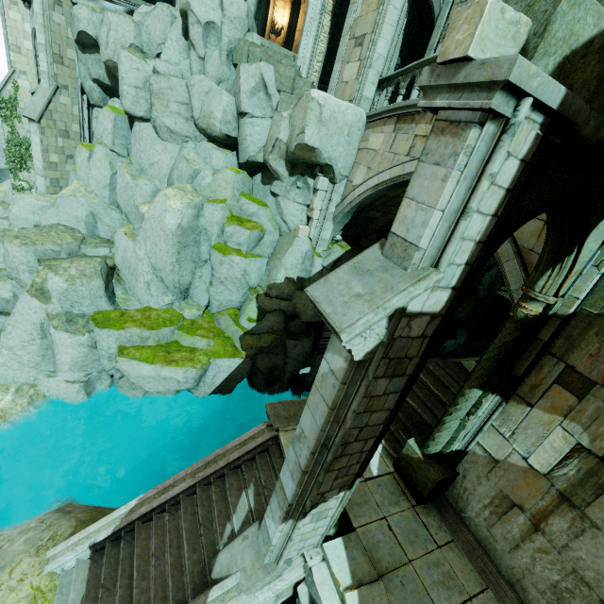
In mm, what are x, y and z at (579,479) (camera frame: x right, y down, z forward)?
(4440, 2842, 4824)

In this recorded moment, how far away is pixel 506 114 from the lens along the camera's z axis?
233cm

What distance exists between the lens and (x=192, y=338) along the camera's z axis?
13453 millimetres

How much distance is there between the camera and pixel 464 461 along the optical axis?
21.5 feet

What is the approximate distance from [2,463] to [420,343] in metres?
14.2

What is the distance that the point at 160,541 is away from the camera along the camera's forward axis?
6738 mm

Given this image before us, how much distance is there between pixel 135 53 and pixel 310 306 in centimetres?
1372

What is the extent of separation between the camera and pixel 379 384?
3.60 m

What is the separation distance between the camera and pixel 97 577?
6648 millimetres

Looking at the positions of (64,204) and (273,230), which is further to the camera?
(64,204)

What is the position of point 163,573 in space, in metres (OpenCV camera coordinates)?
(-2.88, 5.65, 6.29)

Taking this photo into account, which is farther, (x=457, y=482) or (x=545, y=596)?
(x=457, y=482)

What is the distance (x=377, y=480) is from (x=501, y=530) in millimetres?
2434

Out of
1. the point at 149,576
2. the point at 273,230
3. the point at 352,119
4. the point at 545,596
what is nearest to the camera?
the point at 545,596

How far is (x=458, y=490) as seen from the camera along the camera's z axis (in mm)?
6664

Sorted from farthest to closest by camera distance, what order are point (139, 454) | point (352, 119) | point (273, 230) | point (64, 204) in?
point (64, 204) > point (273, 230) > point (139, 454) > point (352, 119)

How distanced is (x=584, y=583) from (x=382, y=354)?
546 cm

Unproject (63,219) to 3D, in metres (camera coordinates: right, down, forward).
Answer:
(-12.26, -4.25, 15.53)

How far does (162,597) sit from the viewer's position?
19.6 ft

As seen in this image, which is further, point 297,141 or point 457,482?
point 297,141

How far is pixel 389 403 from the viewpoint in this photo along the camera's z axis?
3.92 metres

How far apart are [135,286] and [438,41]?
17.0 meters

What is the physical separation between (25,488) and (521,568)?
45.1ft
